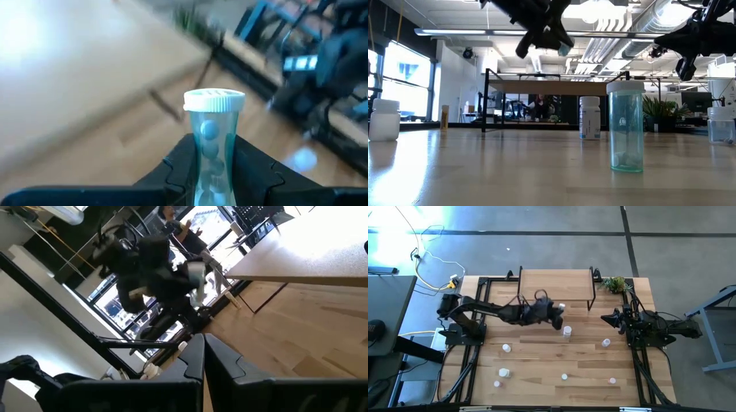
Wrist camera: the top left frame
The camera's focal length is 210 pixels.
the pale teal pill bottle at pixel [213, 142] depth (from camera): 83mm
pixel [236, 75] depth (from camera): 529mm
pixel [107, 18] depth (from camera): 265mm
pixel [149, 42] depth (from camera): 258mm
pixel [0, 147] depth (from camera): 138mm
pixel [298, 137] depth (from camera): 450mm
